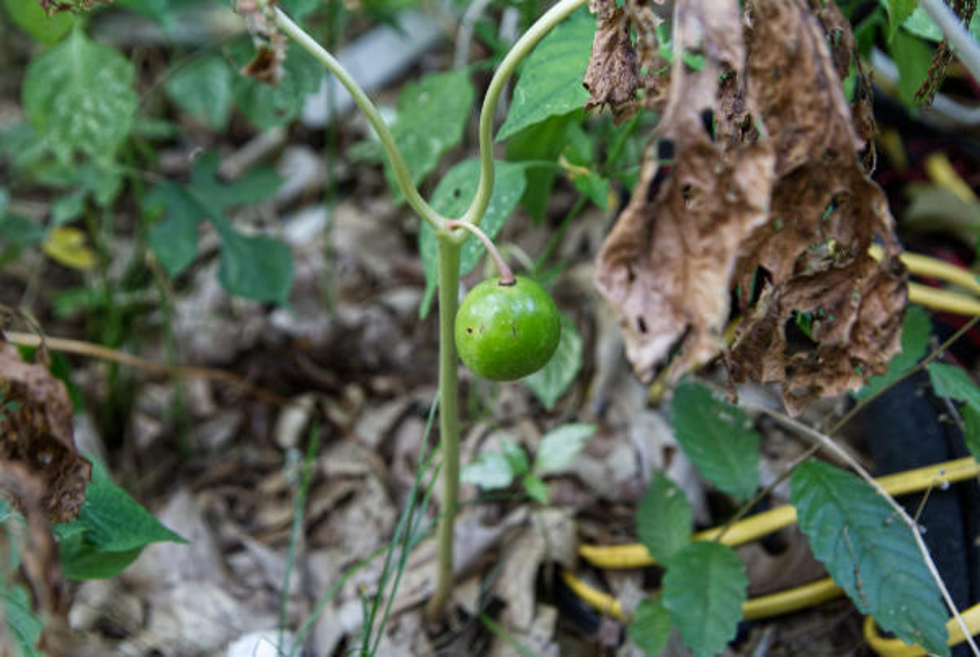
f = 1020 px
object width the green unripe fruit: 4 centimetres
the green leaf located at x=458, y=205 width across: 4 centimetres
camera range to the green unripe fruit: 39 centimetres
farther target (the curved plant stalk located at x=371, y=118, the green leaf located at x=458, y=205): the green leaf
